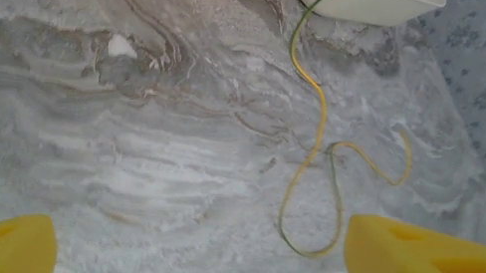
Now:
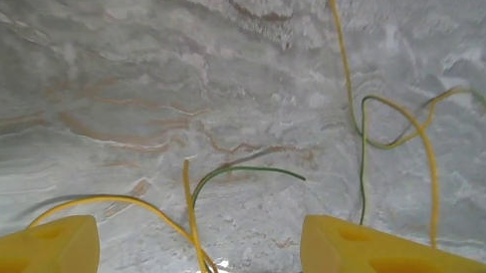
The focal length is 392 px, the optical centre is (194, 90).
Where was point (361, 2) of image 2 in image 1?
[348, 83]
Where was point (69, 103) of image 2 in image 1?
[238, 108]
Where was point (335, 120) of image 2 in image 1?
[349, 143]
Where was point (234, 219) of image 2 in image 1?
[315, 188]
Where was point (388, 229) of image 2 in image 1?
[386, 213]
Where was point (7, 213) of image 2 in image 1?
[219, 161]
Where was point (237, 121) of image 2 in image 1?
[308, 133]
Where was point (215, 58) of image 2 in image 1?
[294, 98]
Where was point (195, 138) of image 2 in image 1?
[292, 139]
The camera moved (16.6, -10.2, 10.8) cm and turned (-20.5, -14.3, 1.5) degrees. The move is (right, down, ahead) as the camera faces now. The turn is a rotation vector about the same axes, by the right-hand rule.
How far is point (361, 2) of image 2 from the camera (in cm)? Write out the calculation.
Same point in image 1: (348, 83)
Lens distortion: small
With the camera's turn undone = (348, 83) rotated by (20.5, 14.3, -1.5) degrees = (495, -85)
Shift in x = 495 − 361 = 134 px
Pixels from centre = 495 − 194 = 301 px
Depth = (focal length × move right − pixels from centre × move ahead) / shift = (392 × 16.6 − 301 × 10.8) / 134 = (6507.2 − 3250.8) / 134 = 3256.4 / 134 = 24.3 cm
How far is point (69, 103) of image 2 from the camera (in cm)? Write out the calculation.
Same point in image 1: (238, 108)
Lens distortion: small
With the camera's turn undone = (238, 108) rotated by (20.5, 14.3, -1.5) degrees = (347, -44)
Shift in x = 347 − 69 = 278 px
Pixels from centre = 347 − 194 = 153 px
Depth = (focal length × move right − pixels from centre × move ahead) / shift = (392 × 16.6 − 153 × 10.8) / 278 = (6507.2 − 1652.4) / 278 = 4854.8 / 278 = 17.5 cm
